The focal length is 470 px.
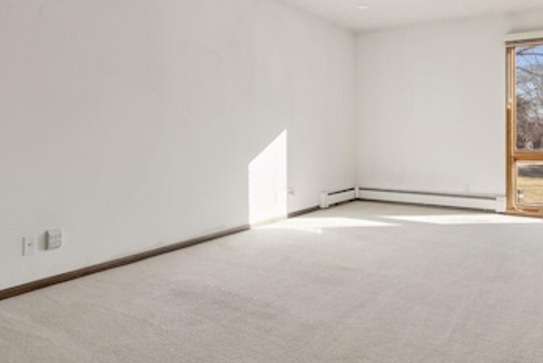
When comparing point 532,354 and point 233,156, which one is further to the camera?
point 233,156

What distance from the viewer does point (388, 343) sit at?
95.3 inches

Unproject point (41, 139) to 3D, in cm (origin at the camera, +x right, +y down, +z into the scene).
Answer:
(-156, -31, 336)

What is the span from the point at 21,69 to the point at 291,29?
332cm

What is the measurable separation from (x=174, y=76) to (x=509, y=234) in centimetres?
363

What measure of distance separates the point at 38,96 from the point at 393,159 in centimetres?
489

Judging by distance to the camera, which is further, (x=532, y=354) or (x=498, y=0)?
(x=498, y=0)

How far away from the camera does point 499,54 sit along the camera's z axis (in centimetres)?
576

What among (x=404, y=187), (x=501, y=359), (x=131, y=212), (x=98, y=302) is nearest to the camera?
(x=501, y=359)

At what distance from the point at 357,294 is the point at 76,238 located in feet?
6.75

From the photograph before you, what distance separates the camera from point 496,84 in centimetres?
583

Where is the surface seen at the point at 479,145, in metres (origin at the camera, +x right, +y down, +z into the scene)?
(2.77, -0.48, 6.04)

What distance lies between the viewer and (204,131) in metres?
4.59

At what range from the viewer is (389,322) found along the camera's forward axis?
267cm

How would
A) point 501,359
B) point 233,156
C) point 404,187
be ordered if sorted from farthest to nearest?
point 404,187 > point 233,156 > point 501,359

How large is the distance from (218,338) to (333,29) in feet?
16.8

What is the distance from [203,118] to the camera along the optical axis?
456cm

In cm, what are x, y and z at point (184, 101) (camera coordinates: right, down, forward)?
(-79, -75, 436)

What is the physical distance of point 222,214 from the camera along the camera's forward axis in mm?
4850

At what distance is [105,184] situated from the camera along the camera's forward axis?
12.4 ft

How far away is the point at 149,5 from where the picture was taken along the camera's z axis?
13.1 ft

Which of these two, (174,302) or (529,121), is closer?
(174,302)

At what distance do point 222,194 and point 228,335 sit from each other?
236 cm
